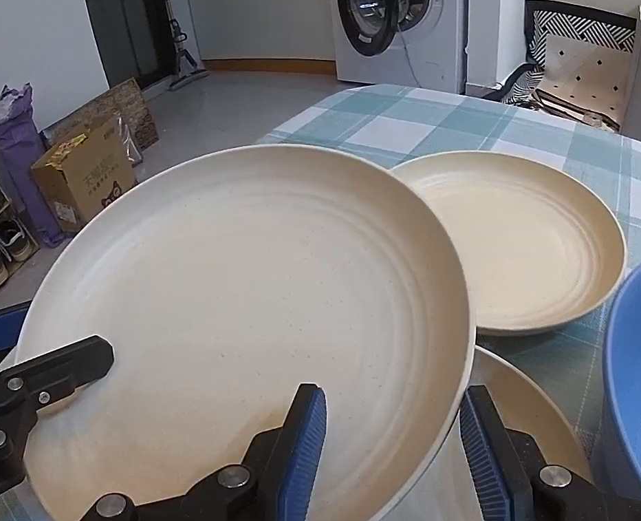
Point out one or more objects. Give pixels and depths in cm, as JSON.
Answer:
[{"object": "smaller cream plate", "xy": [536, 245], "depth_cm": 27.7}, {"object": "large cream round plate", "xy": [247, 314], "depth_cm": 17.4}]

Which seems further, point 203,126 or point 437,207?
point 203,126

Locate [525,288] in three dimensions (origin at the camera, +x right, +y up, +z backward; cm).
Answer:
(13.2, -1.7, -25.1)

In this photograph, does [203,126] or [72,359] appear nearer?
[72,359]

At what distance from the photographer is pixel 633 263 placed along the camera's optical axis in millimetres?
250

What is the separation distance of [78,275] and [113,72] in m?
2.490

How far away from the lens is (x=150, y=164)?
161.1 centimetres

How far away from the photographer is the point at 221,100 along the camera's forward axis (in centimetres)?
203.4

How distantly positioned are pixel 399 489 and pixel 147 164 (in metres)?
1.749

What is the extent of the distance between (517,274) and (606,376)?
0.521ft

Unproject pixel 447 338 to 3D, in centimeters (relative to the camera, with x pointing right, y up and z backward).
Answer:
(4.2, -2.6, -13.5)

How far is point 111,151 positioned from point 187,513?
4.895 feet

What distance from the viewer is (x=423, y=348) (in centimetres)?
14.0

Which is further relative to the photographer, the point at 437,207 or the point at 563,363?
the point at 437,207

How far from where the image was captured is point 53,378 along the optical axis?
0.454ft

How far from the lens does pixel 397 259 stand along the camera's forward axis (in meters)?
0.169

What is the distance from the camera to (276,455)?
85 mm

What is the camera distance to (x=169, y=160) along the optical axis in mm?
1599
